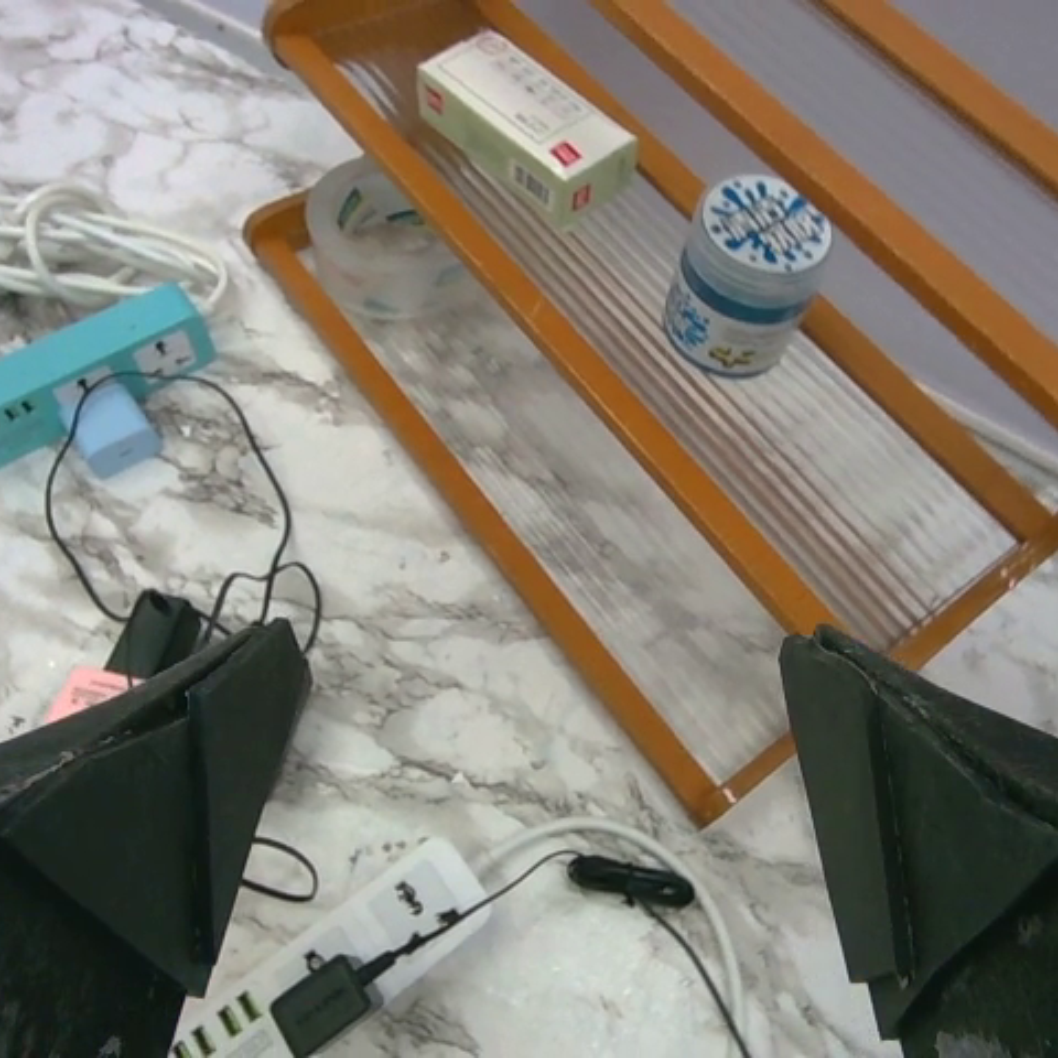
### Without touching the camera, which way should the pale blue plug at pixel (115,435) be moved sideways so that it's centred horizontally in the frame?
right

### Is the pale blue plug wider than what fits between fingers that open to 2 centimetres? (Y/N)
Y

